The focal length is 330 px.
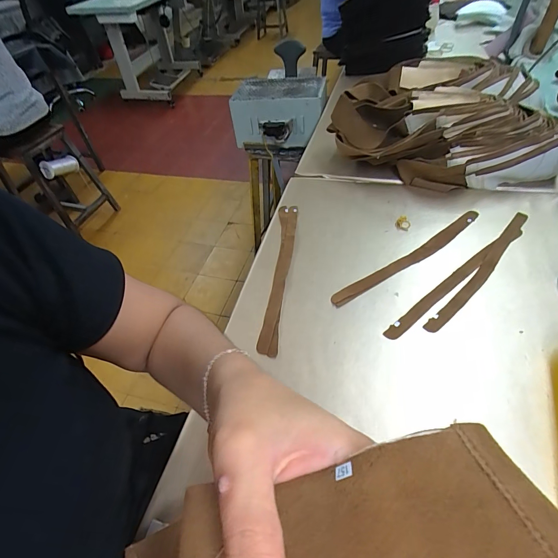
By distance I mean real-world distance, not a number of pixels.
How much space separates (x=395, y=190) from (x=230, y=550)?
0.677m

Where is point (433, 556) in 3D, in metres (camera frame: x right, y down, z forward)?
(0.047, 0.084, 0.101)

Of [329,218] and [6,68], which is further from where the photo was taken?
[6,68]

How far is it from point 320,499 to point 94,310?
206 millimetres

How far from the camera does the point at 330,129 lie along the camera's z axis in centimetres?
75.7

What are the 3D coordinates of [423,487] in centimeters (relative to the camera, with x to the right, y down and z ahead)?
(4.7, 6.8, 10.9)

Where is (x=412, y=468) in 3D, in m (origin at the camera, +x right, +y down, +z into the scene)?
(0.045, 0.064, 0.112)

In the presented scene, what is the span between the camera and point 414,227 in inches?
23.03

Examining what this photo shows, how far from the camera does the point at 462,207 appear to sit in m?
0.605

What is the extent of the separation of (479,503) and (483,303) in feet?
1.396

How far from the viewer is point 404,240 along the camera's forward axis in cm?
56.6

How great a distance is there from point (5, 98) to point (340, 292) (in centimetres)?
163.3

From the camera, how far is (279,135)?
109.8cm

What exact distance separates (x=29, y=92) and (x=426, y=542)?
1.918 metres

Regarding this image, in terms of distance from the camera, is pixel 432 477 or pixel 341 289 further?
pixel 341 289

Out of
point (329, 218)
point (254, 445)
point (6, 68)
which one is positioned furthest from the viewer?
point (6, 68)

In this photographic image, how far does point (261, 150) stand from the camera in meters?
1.154

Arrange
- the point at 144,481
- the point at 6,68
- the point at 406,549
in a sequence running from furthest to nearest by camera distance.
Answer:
the point at 6,68 → the point at 144,481 → the point at 406,549

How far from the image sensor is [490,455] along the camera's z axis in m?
0.115

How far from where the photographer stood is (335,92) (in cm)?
103.0

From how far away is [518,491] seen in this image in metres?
0.108

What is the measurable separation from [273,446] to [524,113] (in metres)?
0.783

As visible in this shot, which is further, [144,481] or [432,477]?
[144,481]
